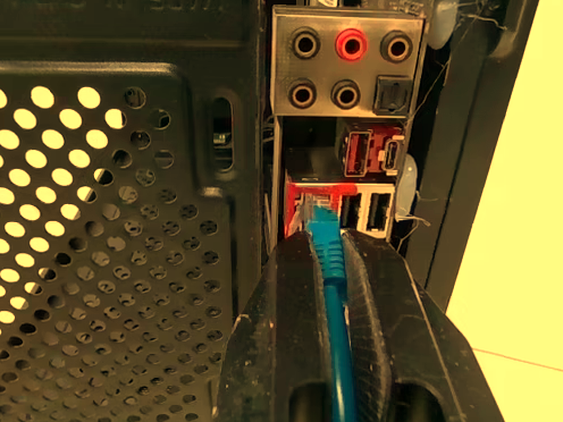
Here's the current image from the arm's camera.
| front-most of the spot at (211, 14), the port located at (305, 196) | The spot at (211, 14) |
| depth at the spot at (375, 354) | 0.063 m |
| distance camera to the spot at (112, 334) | 0.158 m |
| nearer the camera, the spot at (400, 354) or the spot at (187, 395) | The spot at (400, 354) |
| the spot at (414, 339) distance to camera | 0.063 m |
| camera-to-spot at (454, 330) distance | 0.065 m |
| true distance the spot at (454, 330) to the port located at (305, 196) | 0.069 m |
